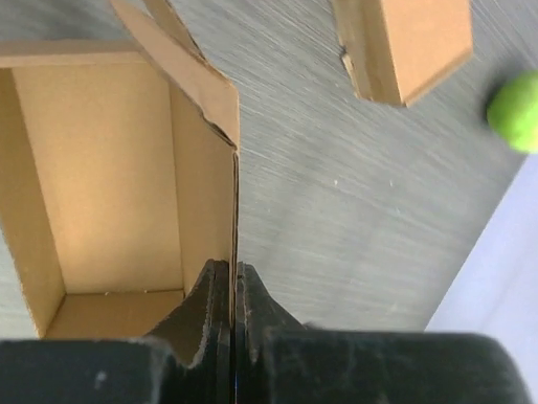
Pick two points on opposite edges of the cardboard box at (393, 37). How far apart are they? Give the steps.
Actual span ~ 12.7 cm
Opposite edges: (340, 41), (471, 32)
Apparent span = sqrt((471 - 340)**2 + (41 - 32)**2) = 131 px
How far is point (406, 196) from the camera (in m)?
0.544
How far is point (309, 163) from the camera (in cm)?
43.9
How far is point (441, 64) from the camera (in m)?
0.390
